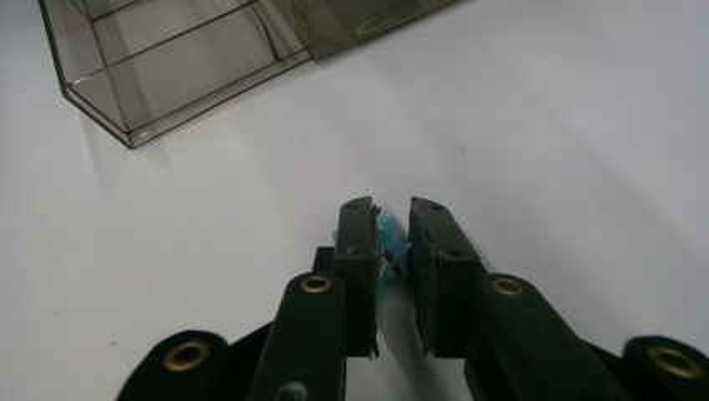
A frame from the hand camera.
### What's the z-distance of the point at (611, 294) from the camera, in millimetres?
Relative to the camera, the point at (611, 294) sits at a depth of 100 millimetres.

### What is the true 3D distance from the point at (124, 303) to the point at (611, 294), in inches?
The point at (124, 303) and the point at (611, 294) sit about 5.6 inches from each other.

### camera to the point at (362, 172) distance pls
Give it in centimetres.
The camera is separated from the point at (362, 172) by 12.3 centimetres.

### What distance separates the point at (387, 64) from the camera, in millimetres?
Measured from the camera, the point at (387, 64) is 144 millimetres away.

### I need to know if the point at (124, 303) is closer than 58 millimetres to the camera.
nope

